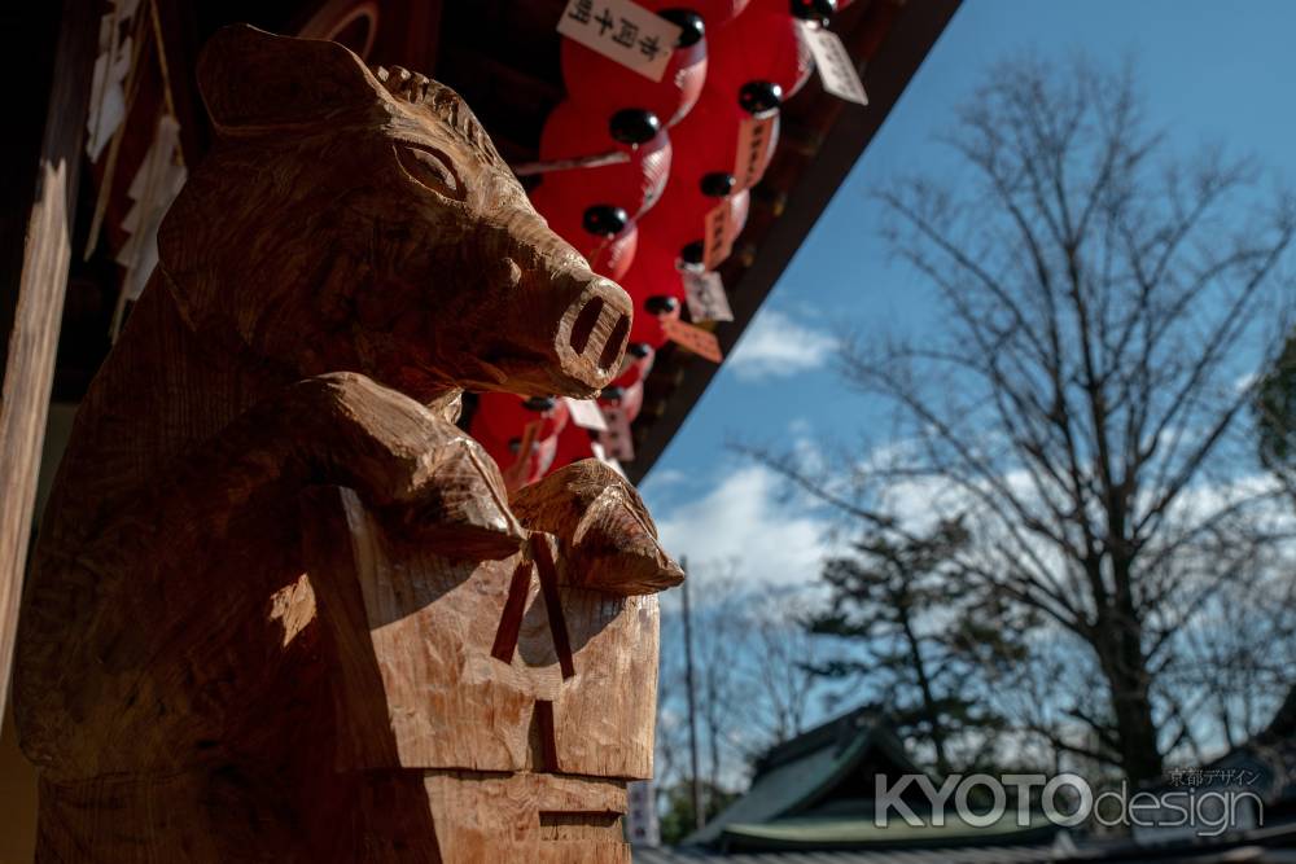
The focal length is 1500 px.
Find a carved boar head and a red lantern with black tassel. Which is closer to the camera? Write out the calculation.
Carved boar head: pixel (377, 232), depth ≈ 118.6 cm
Red lantern with black tassel: pixel (603, 178), depth ≈ 254.3 cm
Depths: 118.6 < 254.3
Closer to the camera: carved boar head
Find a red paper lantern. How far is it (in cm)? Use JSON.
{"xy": [634, 87], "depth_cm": 242.6}
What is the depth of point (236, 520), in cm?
109.9
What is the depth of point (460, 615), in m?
1.08
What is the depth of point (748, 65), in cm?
249.0
